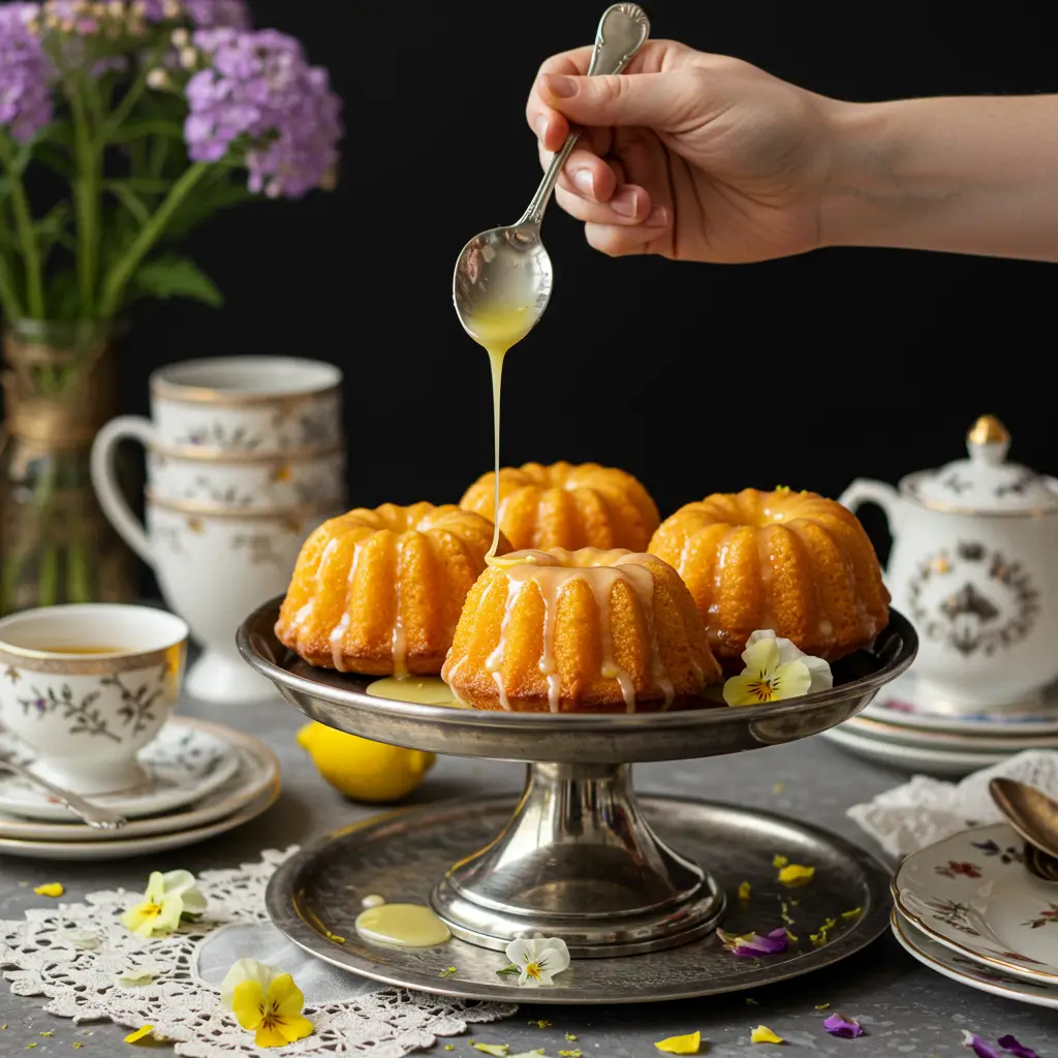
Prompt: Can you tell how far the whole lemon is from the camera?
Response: Its depth is about 126 cm.

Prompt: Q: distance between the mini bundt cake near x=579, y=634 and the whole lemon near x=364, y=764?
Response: I get 26 cm.

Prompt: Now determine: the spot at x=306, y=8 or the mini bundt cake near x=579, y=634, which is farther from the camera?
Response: It would be the spot at x=306, y=8.

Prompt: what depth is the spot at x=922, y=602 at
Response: About 137 cm.

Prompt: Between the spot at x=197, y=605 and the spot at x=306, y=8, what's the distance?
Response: 53 cm

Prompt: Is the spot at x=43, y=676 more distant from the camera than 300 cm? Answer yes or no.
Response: no

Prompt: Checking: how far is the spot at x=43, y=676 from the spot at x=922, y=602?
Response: The distance is about 45 cm.

